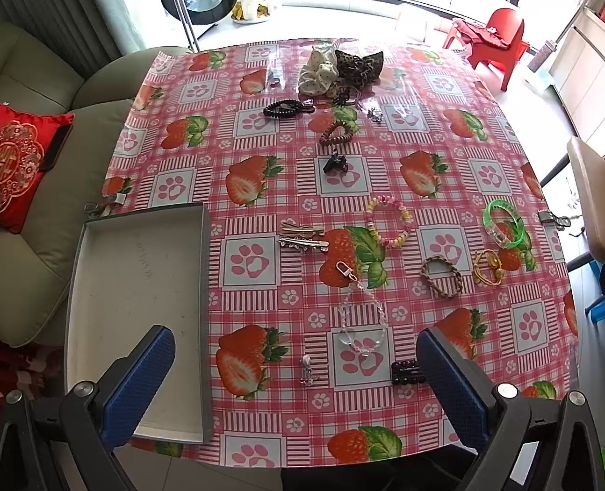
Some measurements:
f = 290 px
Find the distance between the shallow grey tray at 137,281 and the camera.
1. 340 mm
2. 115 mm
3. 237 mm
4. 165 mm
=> 1
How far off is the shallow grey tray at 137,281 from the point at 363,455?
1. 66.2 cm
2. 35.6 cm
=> 2
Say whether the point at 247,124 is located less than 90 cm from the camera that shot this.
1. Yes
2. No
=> 1
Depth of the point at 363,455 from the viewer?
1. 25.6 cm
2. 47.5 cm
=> 1
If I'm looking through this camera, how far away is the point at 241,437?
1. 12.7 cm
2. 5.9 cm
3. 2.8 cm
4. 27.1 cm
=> 4
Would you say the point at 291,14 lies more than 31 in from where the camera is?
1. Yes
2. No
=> 1
